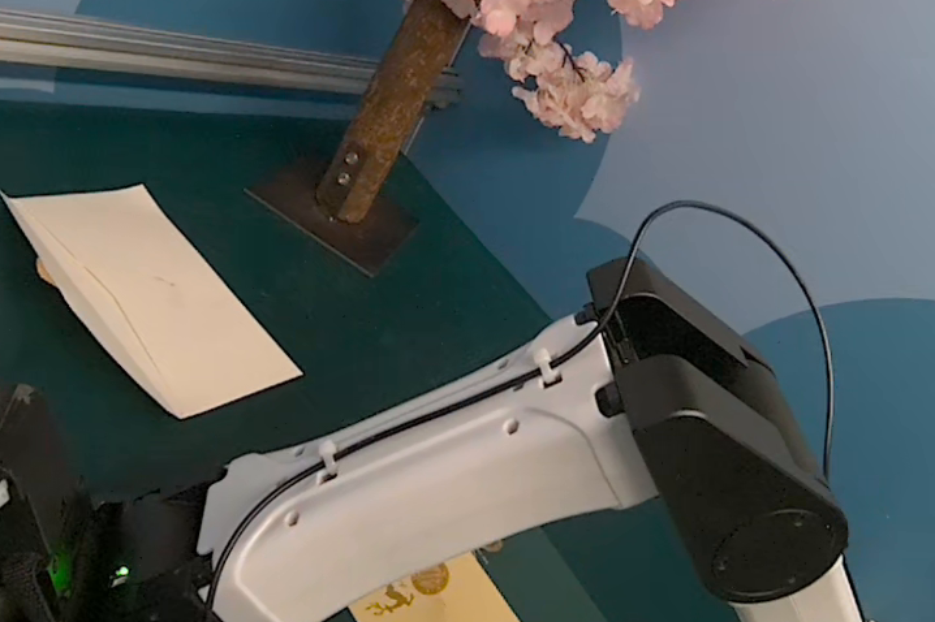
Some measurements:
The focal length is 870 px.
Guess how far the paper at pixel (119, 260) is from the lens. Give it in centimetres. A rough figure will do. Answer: About 64 centimetres.
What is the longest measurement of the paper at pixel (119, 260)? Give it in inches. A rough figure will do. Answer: I'd guess 8 inches.
